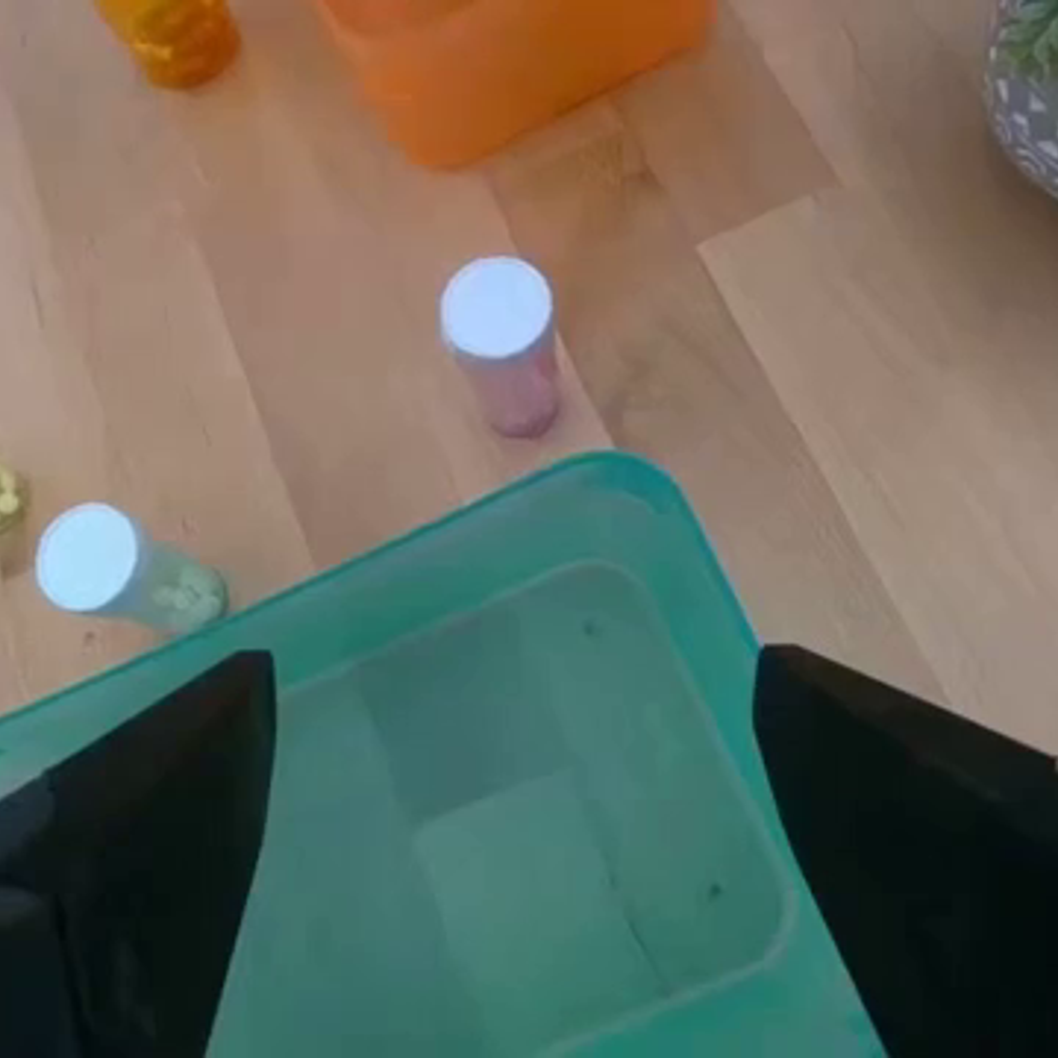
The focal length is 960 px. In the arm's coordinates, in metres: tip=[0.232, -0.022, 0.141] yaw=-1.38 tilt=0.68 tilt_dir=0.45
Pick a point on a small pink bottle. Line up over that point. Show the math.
Small pink bottle: at (498, 298)
Where the gripper would land: (588, 762)
Offset right in the picture ≈ -0.014 m
Offset up in the picture ≈ 0.102 m
Picture right, in the arm's axes = (cos(yaw), sin(yaw)) = (cos(-1.38), sin(-1.38)) = (0.190, -0.982)
Picture up, in the arm's axes = (-sin(yaw), cos(yaw)) = (0.982, 0.190)
Move = offset right × picture right + offset up × picture up = -0.014 × (0.190, -0.982) + 0.102 × (0.982, 0.190) = (0.098, 0.033) m
New position = tip + move = (0.232, -0.022) + (0.098, 0.033) = (0.330, 0.011) m
Length of the move = √(0.098² + 0.033²) = 0.103 m
Lined up already (within 0.02 m)? 0.103 ≥ 0.02, so no
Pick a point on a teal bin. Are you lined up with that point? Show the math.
Teal bin: at (530, 894)
Where the gripper would land: (588, 762)
Offset right in the picture ≈ -0.017 m
Offset up in the picture ≈ -0.033 m
Picture right, in the arm's axes = (cos(yaw), sin(yaw)) = (cos(-1.38), sin(-1.38)) = (0.190, -0.982)
Picture up, in the arm's axes = (-sin(yaw), cos(yaw)) = (0.982, 0.190)
Move = offset right × picture right + offset up × picture up = -0.017 × (0.190, -0.982) + (-0.033) × (0.982, 0.190) = (-0.036, 0.010) m
New position = tip + move = (0.232, -0.022) + (-0.036, 0.010) = (0.196, -0.012) m
Length of the move = √((-0.036)² + 0.010²) = 0.037 m
Lined up (within 0.02 m)? 0.037 ≥ 0.02, so no
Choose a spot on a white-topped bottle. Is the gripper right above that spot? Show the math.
White-topped bottle: at (113, 574)
Where the gripper would land: (588, 762)
Offset right in the picture ≈ -0.105 m
Offset up in the picture ≈ 0.040 m
Picture right, in the arm's axes = (cos(yaw), sin(yaw)) = (cos(-1.38), sin(-1.38)) = (0.190, -0.982)
Picture up, in the arm's axes = (-sin(yaw), cos(yaw)) = (0.982, 0.190)
Move = offset right × picture right + offset up × picture up = -0.105 × (0.190, -0.982) + 0.040 × (0.982, 0.190) = (0.019, 0.111) m
New position = tip + move = (0.232, -0.022) + (0.019, 0.111) = (0.251, 0.089) m
Length of the move = √(0.019² + 0.111²) = 0.113 m
Lined up (within 0.02 m)? 0.113 ≥ 0.02, so no
